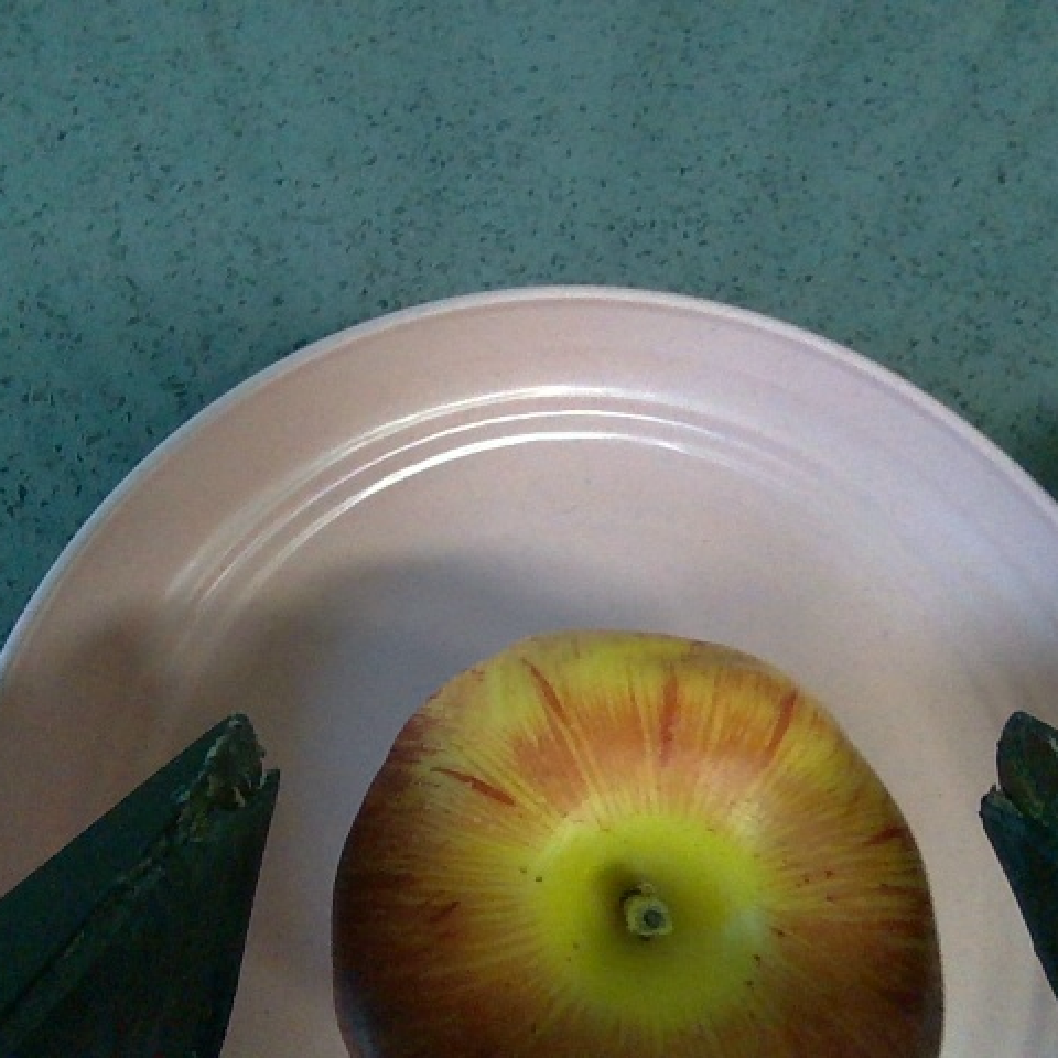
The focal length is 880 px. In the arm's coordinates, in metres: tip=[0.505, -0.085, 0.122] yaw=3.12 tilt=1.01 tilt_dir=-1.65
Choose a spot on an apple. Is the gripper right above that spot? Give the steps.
Apple: pixel (620, 847)
Going straight down, the gripper lands at: (611, 726)
Gap right in the image: about -0.001 m
Gap up in the image: about -0.014 m
Image right, in the arm's axes = (cos(yaw), sin(yaw)) = (cos(3.12), sin(3.12)) = (-1.000, 0.022)
Image up, in the arm's axes = (-sin(yaw), cos(yaw)) = (-0.022, -1.000)
Move = gap right * image right + gap up * image up = -0.001 * (-1.000, 0.022) + (-0.014) * (-0.022, -1.000) = (0.001, 0.014) m
Goal = tip + move = (0.505, -0.085) + (0.001, 0.014) = (0.506, -0.071) m
Distance to move = sqrt(0.001^2 + 0.014^2) = 0.014 m
Lined up (within 0.02 m)? 0.014 < 0.02, so yes
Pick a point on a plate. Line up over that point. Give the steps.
Plate: pixel (463, 474)
Going straight down, the gripper lands at: (611, 726)
Gap right in the image: about -0.017 m
Gap up in the image: about 0.065 m
Image right, in the arm's axes = (cos(yaw), sin(yaw)) = (cos(3.12), sin(3.12)) = (-1.000, 0.022)
Image up, in the arm's axes = (-sin(yaw), cos(yaw)) = (-0.022, -1.000)
Move = gap right * image right + gap up * image up = -0.017 * (-1.000, 0.022) + 0.065 * (-0.022, -1.000) = (0.016, -0.065) m
Goal = tip + move = (0.505, -0.085) + (0.016, -0.065) = (0.521, -0.150) m
Distance to move = sqrt(0.016^2 + (-0.065)^2) = 0.067 m
Lined up before moving (within 0.02 m)? 0.067 >= 0.02, so no
